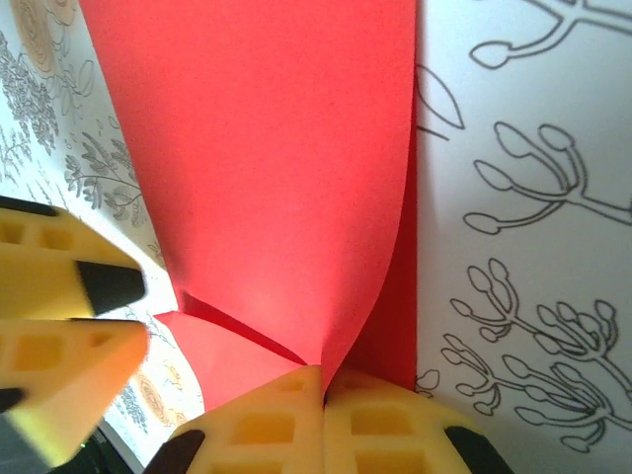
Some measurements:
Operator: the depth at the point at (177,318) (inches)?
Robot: 5.9 inches
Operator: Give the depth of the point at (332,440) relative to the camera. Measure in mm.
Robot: 60 millimetres
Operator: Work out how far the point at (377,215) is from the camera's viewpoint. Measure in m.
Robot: 0.070 metres
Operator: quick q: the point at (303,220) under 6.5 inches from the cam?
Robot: yep
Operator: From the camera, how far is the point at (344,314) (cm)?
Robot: 8.5 centimetres
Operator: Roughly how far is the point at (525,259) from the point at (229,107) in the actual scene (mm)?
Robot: 69 millimetres
